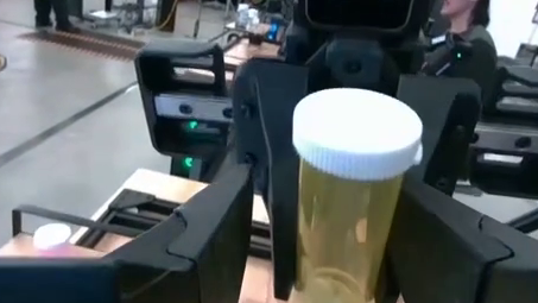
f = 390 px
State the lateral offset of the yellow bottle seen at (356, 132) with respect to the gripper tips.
right by 0.006 m
